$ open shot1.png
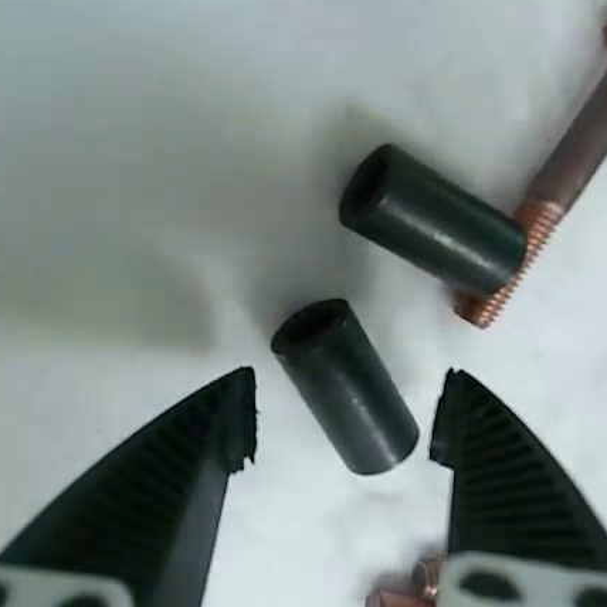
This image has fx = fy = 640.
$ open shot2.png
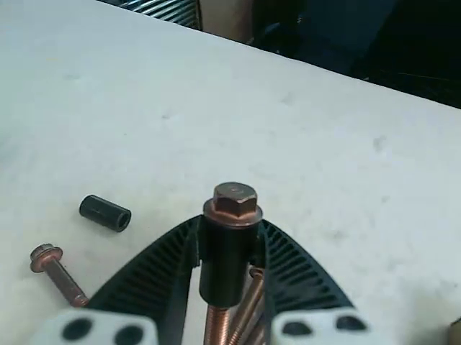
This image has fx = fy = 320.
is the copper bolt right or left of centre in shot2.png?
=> left
